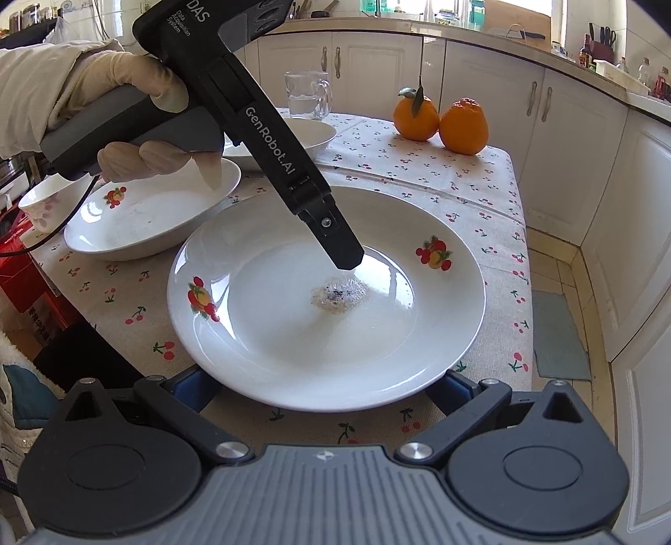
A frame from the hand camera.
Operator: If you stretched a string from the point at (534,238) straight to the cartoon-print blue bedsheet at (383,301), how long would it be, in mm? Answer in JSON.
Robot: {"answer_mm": null}
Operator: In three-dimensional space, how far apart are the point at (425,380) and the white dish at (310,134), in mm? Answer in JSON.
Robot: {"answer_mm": 392}
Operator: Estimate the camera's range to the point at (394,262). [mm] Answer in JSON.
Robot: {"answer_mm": 193}
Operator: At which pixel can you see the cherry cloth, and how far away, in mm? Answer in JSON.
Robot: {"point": [482, 201], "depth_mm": 314}
